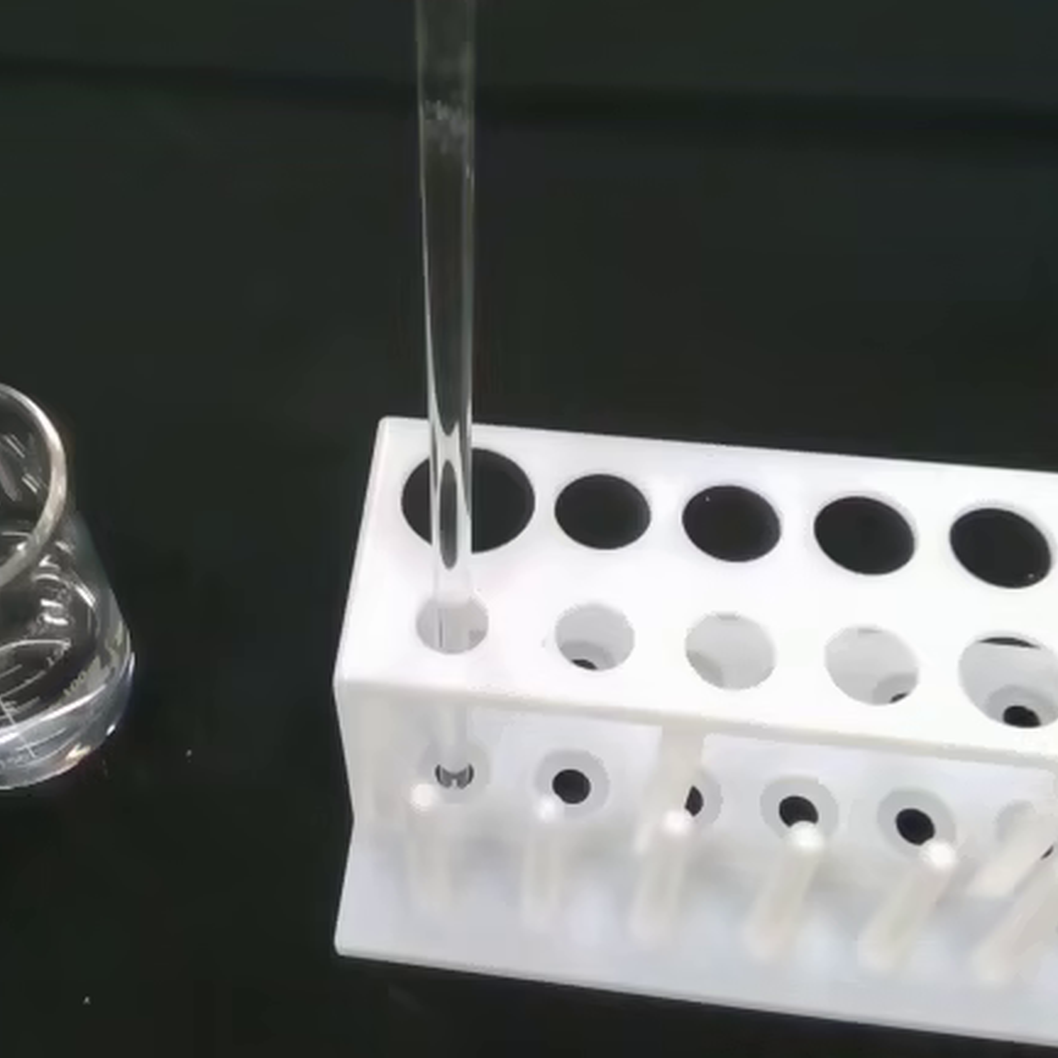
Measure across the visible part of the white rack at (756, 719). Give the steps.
Physical size ≈ 13.2 cm
Edge pixels: (739, 1006), (786, 453)
Size in the image = sqrt((786 - 739)^2 + (1006 - 453)^2) = 555 px
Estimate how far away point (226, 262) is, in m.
0.501
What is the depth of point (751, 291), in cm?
48.7
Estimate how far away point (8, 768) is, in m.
0.383
